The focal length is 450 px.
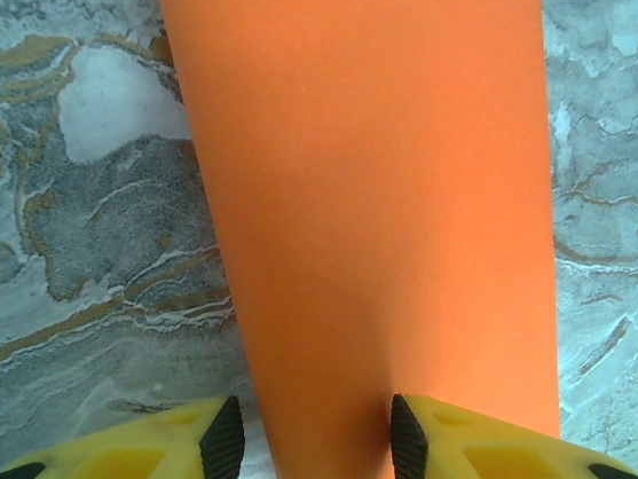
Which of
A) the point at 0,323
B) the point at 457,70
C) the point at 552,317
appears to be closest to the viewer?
the point at 0,323

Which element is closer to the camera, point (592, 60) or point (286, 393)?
point (286, 393)

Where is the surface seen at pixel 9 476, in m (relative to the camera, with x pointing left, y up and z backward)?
(0.041, -0.032, -0.057)

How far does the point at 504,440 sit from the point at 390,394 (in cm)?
3.5

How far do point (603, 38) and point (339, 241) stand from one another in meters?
0.09

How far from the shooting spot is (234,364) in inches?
3.57

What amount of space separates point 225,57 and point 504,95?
68 mm

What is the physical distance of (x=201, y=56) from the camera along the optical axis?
0.07m

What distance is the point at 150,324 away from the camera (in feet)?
0.27

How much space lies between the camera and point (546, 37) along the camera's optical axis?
0.361 feet

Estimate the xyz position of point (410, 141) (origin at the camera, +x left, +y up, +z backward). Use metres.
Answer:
(-0.019, 0.020, -0.094)

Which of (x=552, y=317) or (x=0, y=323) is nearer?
(x=0, y=323)

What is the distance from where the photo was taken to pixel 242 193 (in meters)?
0.08

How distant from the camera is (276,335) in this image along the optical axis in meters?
0.08

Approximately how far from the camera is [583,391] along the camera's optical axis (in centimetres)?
13.9

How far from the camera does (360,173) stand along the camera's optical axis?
0.09 meters

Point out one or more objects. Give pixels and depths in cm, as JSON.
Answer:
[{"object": "paper", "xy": [371, 204], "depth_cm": 9.1}]

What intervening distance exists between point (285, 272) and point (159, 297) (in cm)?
2.4
